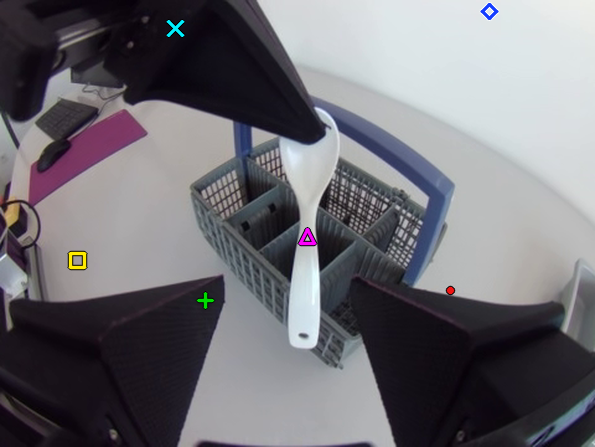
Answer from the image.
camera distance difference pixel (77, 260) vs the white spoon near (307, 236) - 213 mm
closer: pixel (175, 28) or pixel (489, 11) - pixel (175, 28)
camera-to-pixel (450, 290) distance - 327 mm
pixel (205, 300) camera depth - 97 mm
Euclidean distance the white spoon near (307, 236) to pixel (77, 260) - 416 mm
